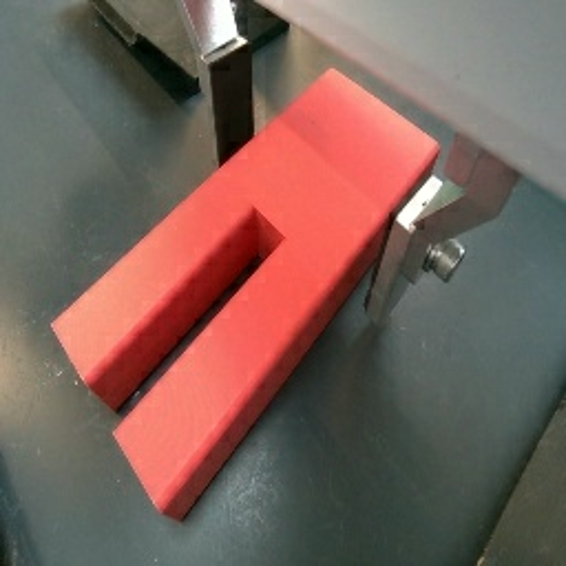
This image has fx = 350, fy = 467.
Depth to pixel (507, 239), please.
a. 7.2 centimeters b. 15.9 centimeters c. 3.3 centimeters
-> b.
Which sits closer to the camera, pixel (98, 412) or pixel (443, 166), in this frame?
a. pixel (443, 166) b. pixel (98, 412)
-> b.
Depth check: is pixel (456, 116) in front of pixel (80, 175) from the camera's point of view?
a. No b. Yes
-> b.
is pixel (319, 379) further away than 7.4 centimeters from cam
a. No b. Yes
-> b.
